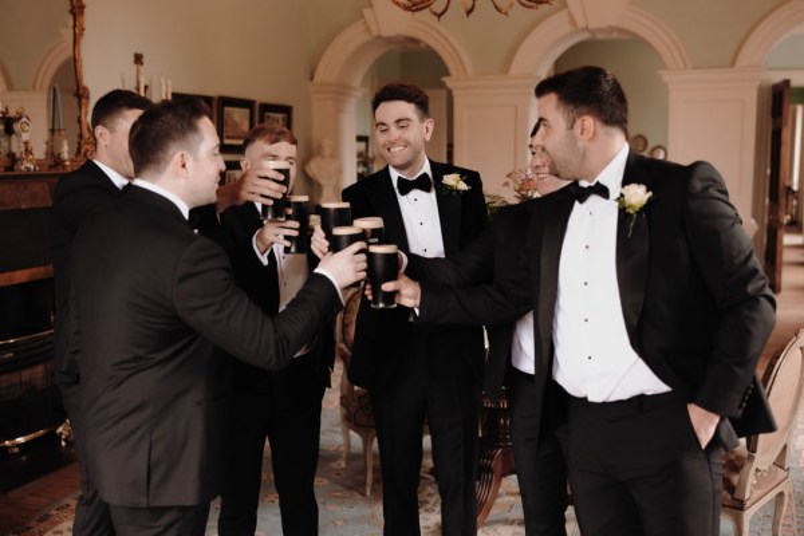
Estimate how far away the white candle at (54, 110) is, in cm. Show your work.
Opposite edges: (55, 85), (54, 130)
Real size: about 29.3 cm
Size in pixels = sqrt((55 - 54)^2 + (130 - 85)^2) = 45 px
Focal length: about 820 px
Depth = focal length * real size / size in pixels = 820 * 29.3 / 45 = 533.9 cm
